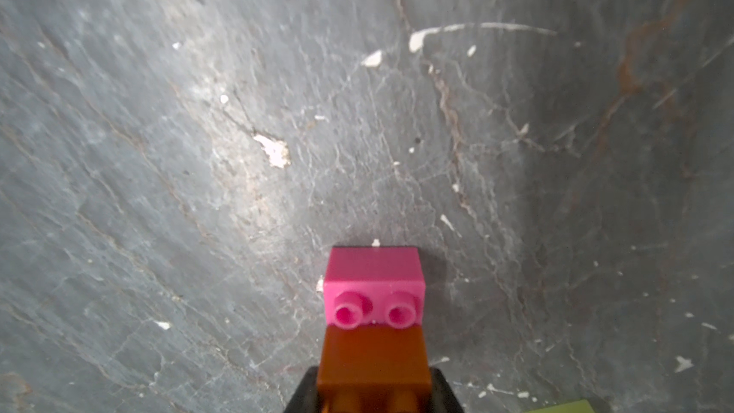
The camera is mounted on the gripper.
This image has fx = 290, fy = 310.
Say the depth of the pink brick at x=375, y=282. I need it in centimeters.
8.8 centimeters.

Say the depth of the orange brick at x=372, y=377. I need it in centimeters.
7.9 centimeters.

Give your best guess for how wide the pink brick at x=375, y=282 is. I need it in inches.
1.2 inches.

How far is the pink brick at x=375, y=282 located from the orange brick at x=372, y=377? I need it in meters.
0.024 meters.

